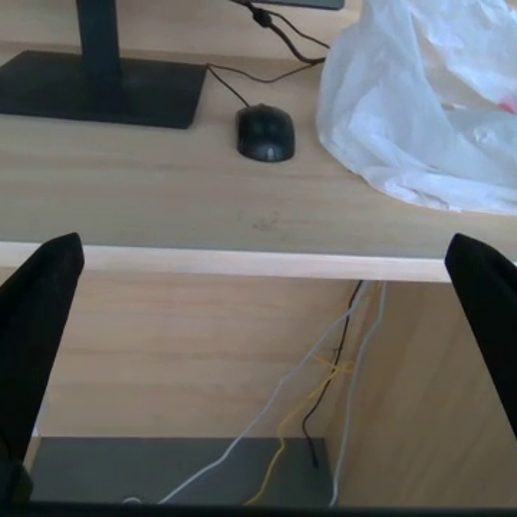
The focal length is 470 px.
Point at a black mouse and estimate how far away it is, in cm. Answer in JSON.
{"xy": [264, 122], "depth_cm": 40.3}
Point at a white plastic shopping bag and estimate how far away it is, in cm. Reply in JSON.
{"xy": [468, 131], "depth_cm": 32.9}
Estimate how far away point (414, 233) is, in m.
0.32
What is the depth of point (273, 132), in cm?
40.0
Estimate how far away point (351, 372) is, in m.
1.00
